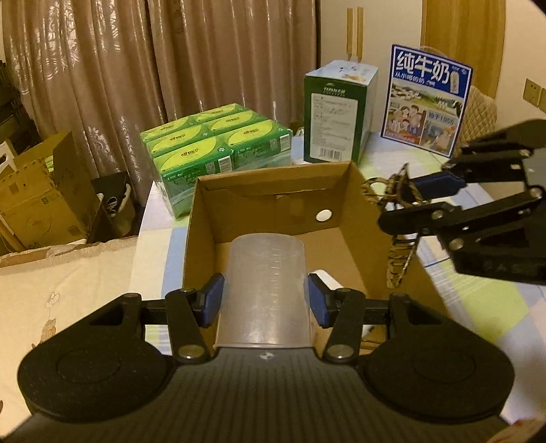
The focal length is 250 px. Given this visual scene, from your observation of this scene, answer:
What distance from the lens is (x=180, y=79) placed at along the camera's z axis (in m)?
1.157

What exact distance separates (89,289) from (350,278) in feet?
2.469

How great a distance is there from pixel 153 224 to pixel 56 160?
634 mm

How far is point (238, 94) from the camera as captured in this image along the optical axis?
1.298m

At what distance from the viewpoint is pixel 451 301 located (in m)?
0.293

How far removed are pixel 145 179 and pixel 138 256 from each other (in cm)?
126.2

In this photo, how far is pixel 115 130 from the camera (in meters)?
1.285

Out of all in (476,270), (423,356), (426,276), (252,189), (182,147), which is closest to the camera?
(423,356)

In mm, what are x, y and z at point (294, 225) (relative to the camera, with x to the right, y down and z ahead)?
(42, 13, 391)

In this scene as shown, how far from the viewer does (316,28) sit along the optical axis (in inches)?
42.59

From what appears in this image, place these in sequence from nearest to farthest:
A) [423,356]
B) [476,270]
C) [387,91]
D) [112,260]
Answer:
1. [423,356]
2. [476,270]
3. [387,91]
4. [112,260]

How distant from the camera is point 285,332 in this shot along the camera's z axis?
0.369 feet

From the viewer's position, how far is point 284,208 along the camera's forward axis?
363 mm

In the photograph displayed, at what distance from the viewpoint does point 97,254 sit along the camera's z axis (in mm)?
739

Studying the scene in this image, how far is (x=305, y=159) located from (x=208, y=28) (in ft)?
3.512

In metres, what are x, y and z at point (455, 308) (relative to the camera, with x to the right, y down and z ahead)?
(0.280, 0.137, 0.282)

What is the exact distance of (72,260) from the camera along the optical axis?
0.719 metres

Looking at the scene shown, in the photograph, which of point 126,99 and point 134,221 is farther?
point 134,221

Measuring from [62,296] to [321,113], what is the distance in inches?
36.26

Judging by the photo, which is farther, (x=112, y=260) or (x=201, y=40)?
(x=201, y=40)

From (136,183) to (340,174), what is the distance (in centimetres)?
149.4

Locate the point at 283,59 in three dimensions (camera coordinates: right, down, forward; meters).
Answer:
(0.092, -0.862, 1.204)

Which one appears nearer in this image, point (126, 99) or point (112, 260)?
point (112, 260)
